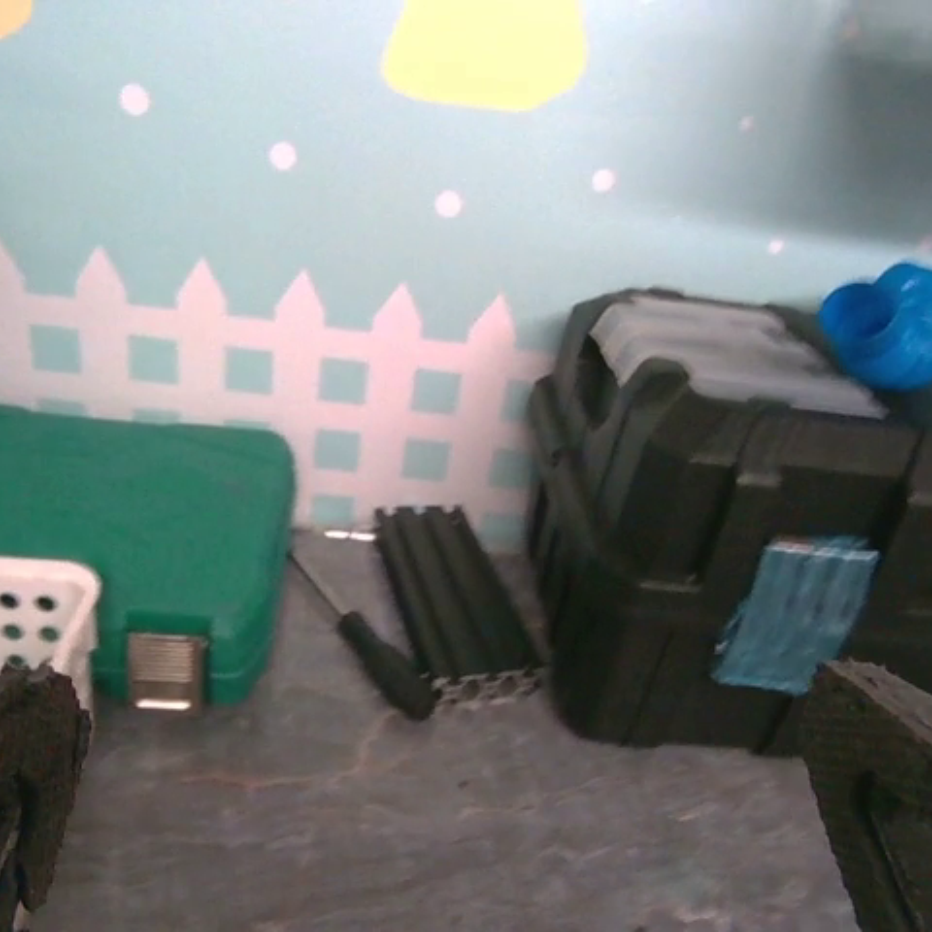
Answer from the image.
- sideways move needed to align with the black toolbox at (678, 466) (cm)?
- About 8.7 cm to the right, I think.
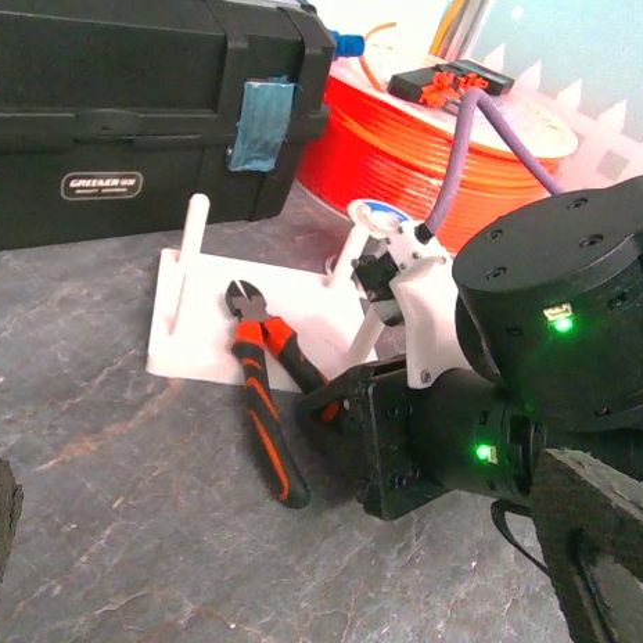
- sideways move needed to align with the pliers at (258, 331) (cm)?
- About 1.6 cm to the left, I think.
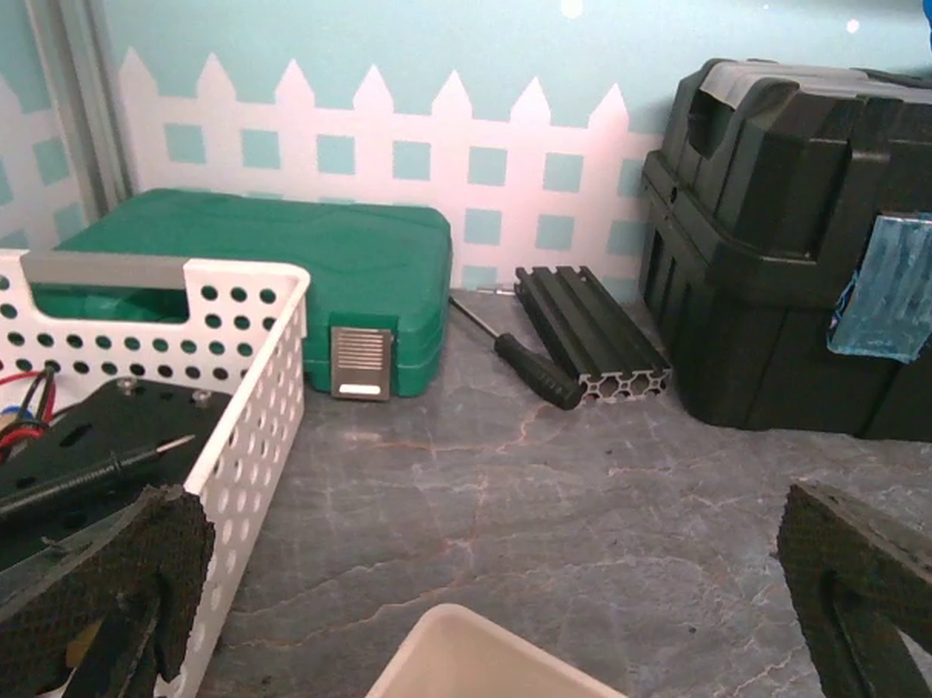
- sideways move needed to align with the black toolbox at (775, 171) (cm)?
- About 12.7 cm to the right, I think.
